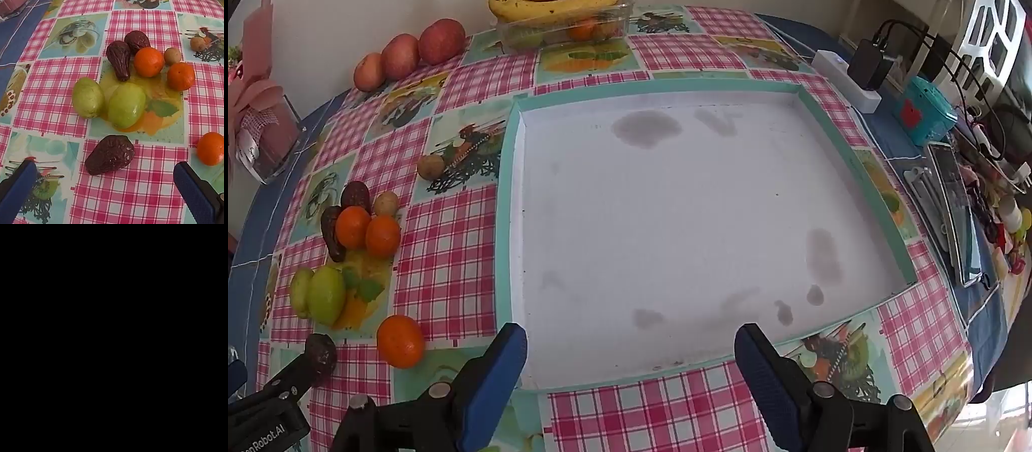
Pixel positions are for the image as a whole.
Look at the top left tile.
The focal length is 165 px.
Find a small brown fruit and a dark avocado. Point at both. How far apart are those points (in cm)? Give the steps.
Small brown fruit: at (172, 56), depth ≈ 19.5 cm
Dark avocado: at (110, 158), depth ≈ 15.4 cm
Offset across the image ≈ 14.6 cm
Depth offset = 19.5 - 15.4 = 4.1 cm
Total distance = √(offset across the image² + depth offset²) = √(14.6² + 4.1²) = 15.2 cm
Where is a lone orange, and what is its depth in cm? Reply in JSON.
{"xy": [211, 148], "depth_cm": 13.7}
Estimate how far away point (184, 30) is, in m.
0.232
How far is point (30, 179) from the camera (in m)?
0.091
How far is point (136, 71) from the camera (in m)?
0.202
